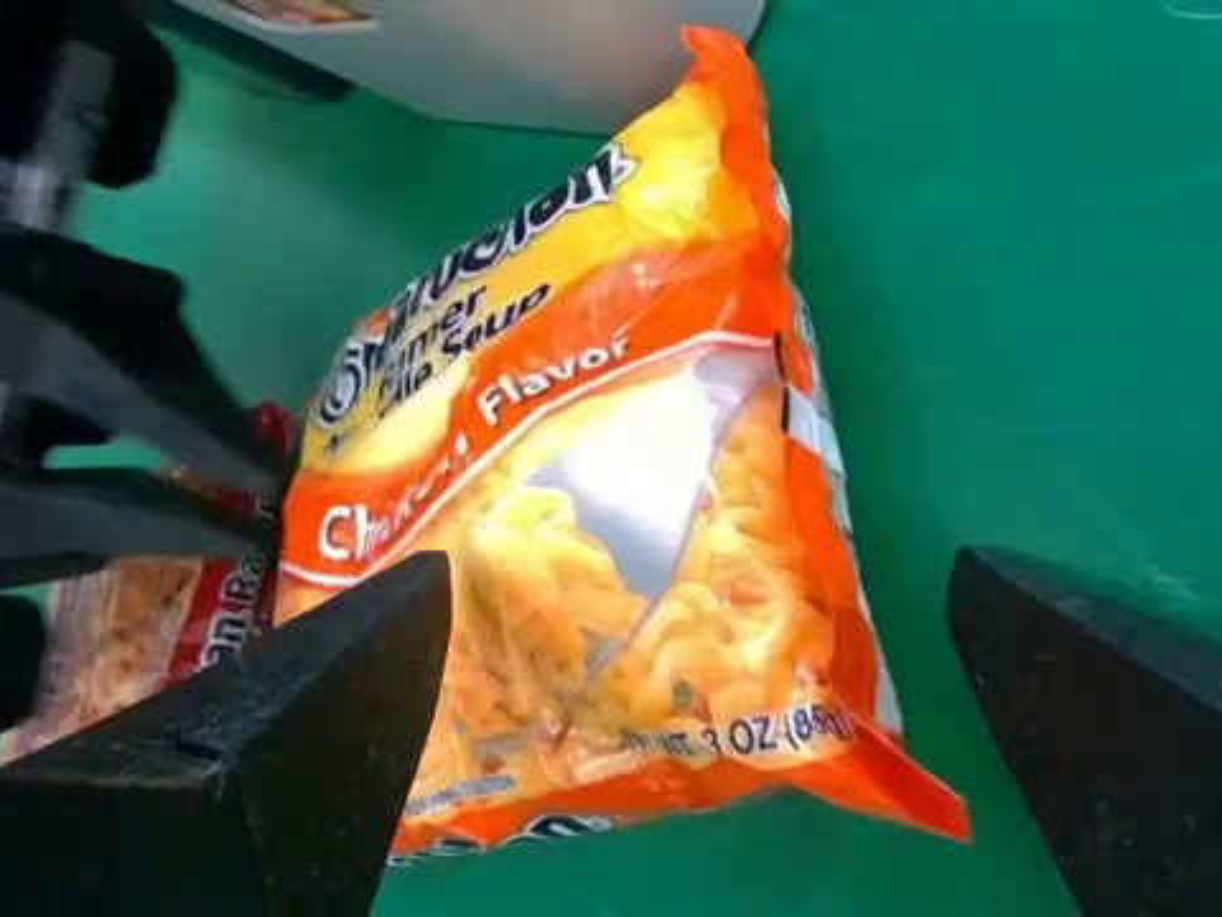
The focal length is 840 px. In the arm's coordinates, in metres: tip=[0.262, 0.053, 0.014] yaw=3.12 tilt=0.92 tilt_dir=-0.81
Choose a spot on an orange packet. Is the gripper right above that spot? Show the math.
Orange packet: pixel (602, 485)
Going straight down, the gripper lands at: (724, 597)
Gap right in the image: about -0.008 m
Gap up in the image: about 0.014 m
Image right, in the arm's axes = (cos(yaw), sin(yaw)) = (cos(3.12), sin(3.12)) = (-1.000, 0.022)
Image up, in the arm's axes = (-sin(yaw), cos(yaw)) = (-0.022, -1.000)
Move = gap right * image right + gap up * image up = -0.008 * (-1.000, 0.022) + 0.014 * (-0.022, -1.000) = (0.008, -0.014) m
Goal = tip + move = (0.262, 0.053) + (0.008, -0.014) = (0.270, 0.039) m
Distance to move = sqrt(0.008^2 + (-0.014)^2) = 0.016 m
Lined up (within 0.02 m)? 0.016 < 0.02, so yes
